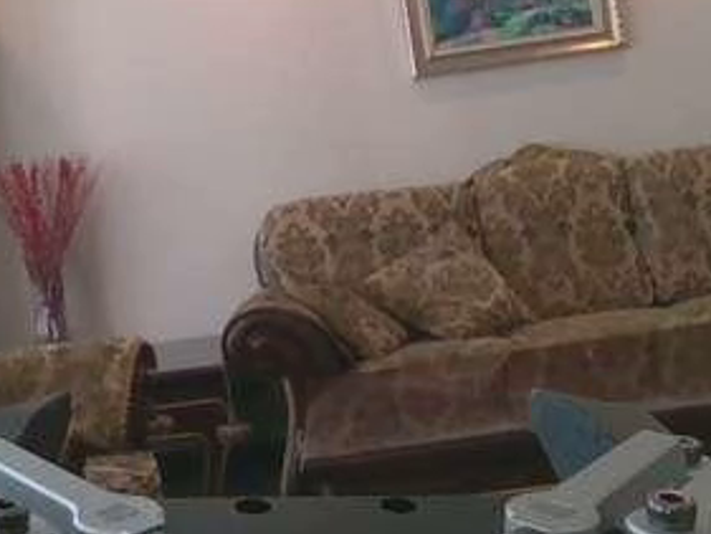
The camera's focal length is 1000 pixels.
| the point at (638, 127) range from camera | 3.81 metres |
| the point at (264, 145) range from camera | 3.76 metres |
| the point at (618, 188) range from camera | 3.56 metres |
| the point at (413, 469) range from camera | 1.71 metres |
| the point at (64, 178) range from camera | 3.67 metres |
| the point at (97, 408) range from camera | 2.24 metres |
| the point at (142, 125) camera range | 3.74 metres |
